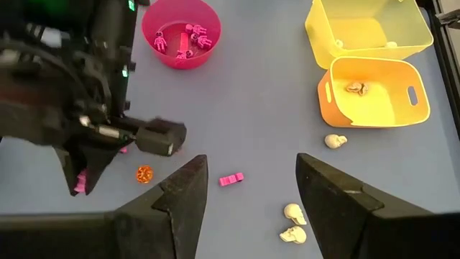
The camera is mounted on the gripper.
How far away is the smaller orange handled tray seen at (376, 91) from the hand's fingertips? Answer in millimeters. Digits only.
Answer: 402
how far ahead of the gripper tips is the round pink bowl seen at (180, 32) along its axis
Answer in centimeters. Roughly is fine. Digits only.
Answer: 32
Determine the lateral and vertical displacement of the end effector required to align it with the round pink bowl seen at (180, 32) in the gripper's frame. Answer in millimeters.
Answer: 91 to the left and 69 up
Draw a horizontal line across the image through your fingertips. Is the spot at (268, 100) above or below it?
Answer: above
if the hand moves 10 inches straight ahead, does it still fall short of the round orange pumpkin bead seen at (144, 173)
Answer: no
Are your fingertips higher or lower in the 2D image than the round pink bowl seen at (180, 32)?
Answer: lower
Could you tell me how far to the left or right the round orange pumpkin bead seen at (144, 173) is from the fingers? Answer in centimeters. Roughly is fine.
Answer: 12 to the left
